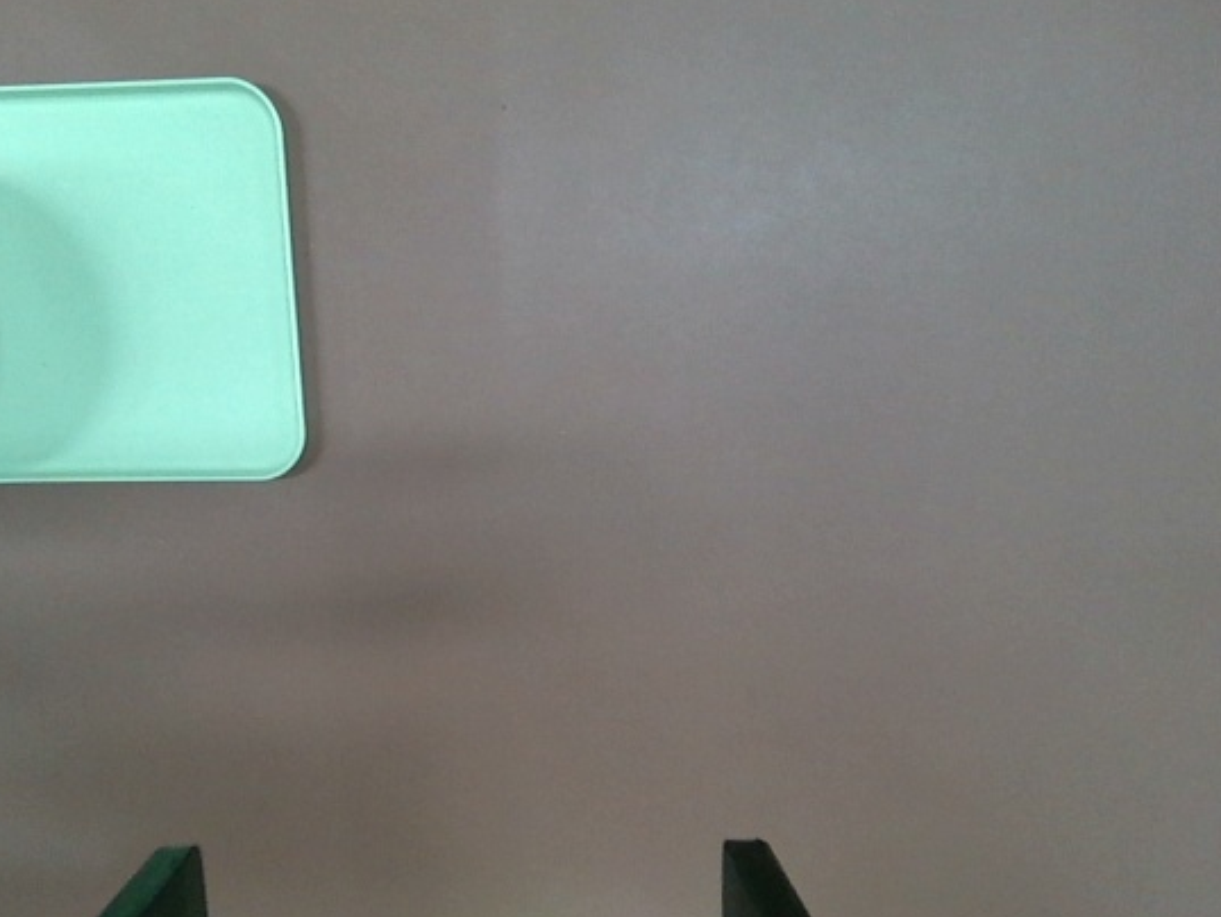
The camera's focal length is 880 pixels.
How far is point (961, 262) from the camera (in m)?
0.567
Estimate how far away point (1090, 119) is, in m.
0.541
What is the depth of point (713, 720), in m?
0.660
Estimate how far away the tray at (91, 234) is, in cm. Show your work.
True span ~ 26.7 cm
Opposite edges: (40, 87), (55, 479)
Span in the image = sqrt((55 - 40)**2 + (479 - 87)**2) = 392 px
Depth = focal length * true span / span in the image = 880 * 26.7 / 392 = 59.9 cm
